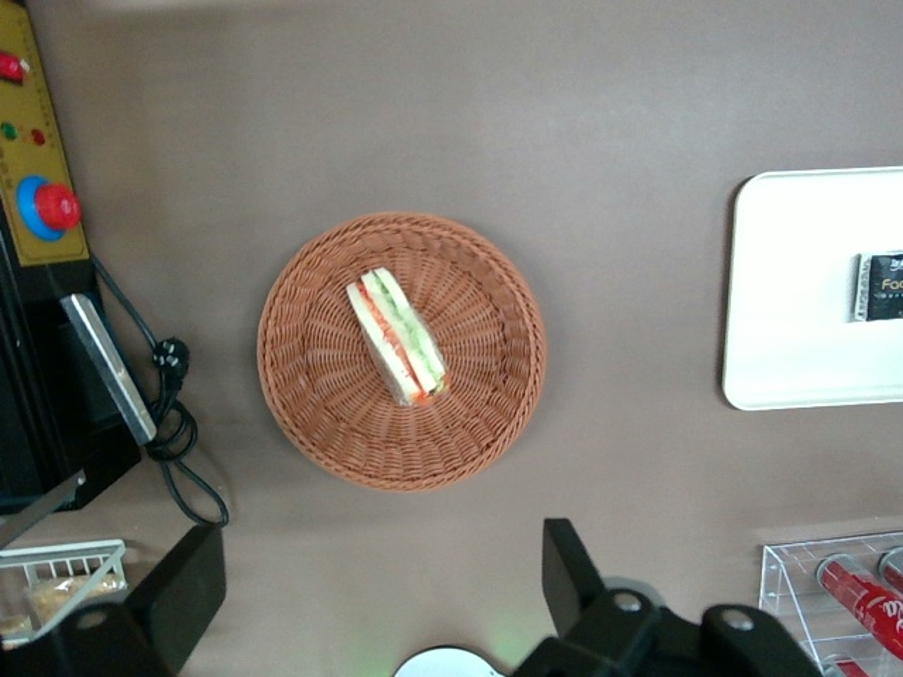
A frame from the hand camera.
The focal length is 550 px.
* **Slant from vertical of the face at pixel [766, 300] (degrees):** 90
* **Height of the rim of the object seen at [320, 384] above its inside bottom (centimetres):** 4.4
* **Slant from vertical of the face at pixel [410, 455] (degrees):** 51
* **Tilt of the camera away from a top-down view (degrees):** 13
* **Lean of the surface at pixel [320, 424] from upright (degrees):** 38
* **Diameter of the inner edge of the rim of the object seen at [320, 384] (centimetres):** 27.5
